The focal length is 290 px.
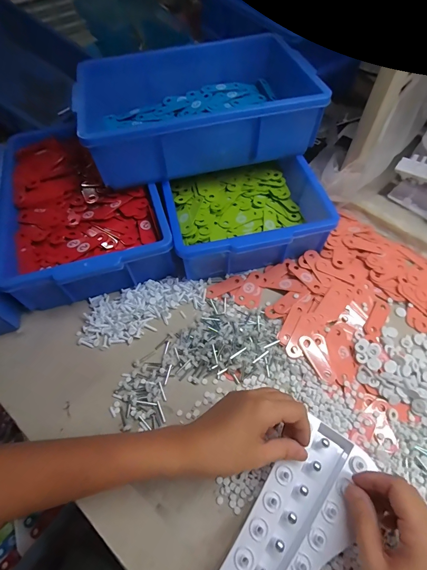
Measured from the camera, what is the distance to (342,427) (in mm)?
368

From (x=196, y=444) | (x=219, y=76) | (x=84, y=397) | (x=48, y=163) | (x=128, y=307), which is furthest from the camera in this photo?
(x=219, y=76)

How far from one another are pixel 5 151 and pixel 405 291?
707 mm

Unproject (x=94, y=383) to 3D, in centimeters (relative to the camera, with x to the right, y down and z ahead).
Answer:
(-16.4, 13.6, 40.7)

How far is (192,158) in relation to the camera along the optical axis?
1.491 feet

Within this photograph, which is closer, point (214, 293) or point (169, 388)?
point (169, 388)

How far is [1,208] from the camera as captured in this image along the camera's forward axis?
450 millimetres

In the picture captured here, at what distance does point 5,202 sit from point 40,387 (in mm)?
287

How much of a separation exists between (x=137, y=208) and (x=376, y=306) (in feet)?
1.320

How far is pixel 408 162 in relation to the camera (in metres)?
0.498

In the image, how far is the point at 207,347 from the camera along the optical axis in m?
0.412

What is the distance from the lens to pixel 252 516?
0.975ft

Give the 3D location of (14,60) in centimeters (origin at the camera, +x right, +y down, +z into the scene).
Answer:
(-47.6, -53.7, 70.6)

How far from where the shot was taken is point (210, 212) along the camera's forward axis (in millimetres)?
509

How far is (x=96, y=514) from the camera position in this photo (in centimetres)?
32.5

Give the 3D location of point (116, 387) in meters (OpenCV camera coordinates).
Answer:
(-0.132, 0.139, 0.402)

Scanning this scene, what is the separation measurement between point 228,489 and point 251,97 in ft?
2.056

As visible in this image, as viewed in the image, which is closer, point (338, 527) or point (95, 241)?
point (338, 527)

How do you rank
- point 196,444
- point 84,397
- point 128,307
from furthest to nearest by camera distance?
point 128,307 > point 84,397 > point 196,444

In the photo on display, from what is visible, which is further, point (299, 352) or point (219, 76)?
point (219, 76)

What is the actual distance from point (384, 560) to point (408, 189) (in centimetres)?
52.6

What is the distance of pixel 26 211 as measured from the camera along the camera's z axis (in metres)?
0.473

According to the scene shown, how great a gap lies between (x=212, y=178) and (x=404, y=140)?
32.1 cm
